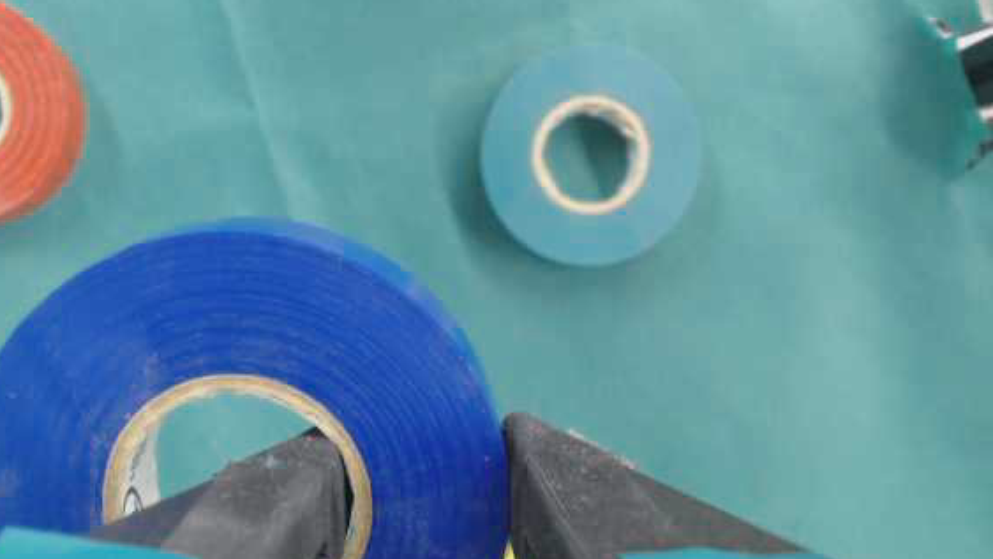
(1) Edge to edge, how wide is the blue tape roll seen at (591, 76)? Use centimetres.
Solution: Approximately 7.1 centimetres
